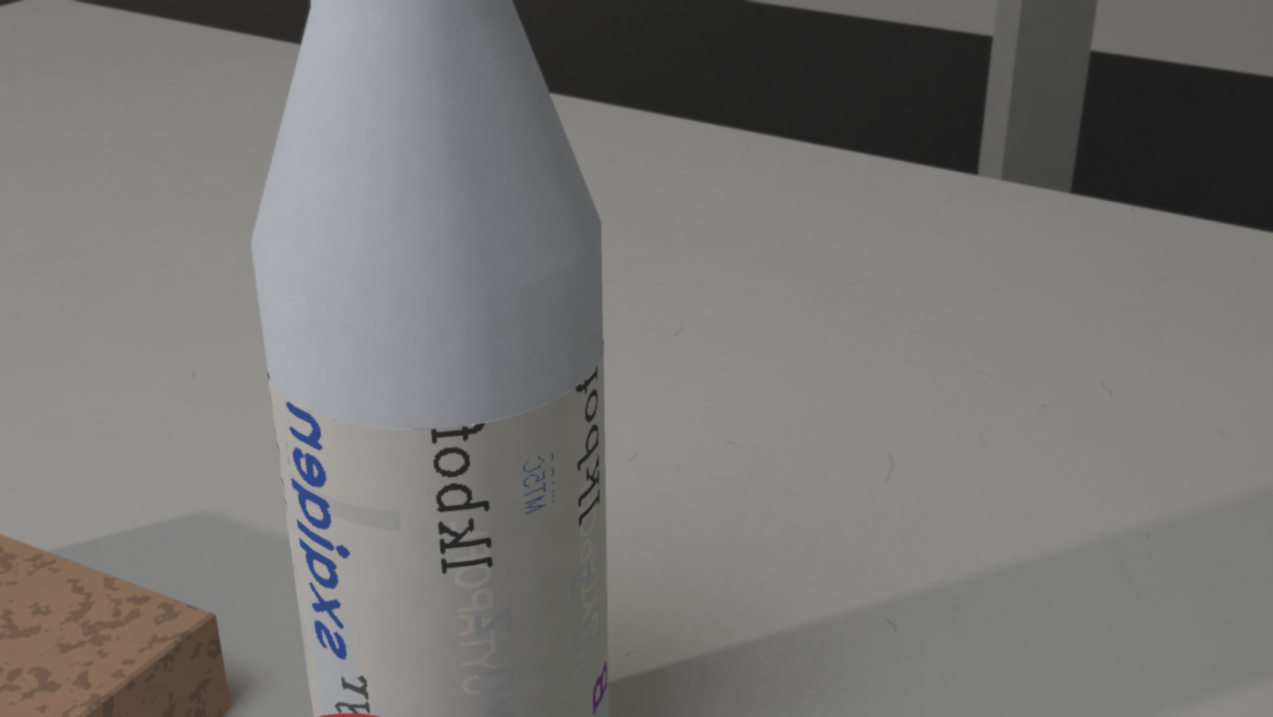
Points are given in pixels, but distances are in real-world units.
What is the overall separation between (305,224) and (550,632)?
8.7 cm

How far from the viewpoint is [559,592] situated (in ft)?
0.866

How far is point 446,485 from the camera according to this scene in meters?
0.243

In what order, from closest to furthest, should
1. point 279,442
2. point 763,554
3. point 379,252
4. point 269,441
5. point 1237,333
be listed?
point 379,252
point 279,442
point 763,554
point 269,441
point 1237,333

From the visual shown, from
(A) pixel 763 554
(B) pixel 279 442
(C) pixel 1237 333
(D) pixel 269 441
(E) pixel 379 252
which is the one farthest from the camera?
(C) pixel 1237 333

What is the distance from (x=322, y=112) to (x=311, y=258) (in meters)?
0.023

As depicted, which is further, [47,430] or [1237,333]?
[1237,333]

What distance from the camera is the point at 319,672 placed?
0.275 m

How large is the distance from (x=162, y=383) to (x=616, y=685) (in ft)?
0.724

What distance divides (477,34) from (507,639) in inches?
4.17

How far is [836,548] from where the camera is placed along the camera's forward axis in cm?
40.8

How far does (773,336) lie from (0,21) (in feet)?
2.103

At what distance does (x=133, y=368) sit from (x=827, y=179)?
32.1 cm

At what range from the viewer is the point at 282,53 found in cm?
86.2

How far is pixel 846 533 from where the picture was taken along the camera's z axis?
1.359 ft

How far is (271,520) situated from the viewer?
0.421 metres

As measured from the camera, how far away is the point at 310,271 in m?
0.231

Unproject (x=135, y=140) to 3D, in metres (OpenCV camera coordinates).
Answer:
(-0.247, -0.107, 0.721)

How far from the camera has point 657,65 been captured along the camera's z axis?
13.231 feet

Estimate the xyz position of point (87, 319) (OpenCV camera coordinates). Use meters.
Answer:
(-0.203, -0.014, 0.540)

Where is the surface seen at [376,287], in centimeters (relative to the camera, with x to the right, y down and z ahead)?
(-4.0, -1.1, 22.7)

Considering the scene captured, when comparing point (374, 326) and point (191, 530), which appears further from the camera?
point (191, 530)
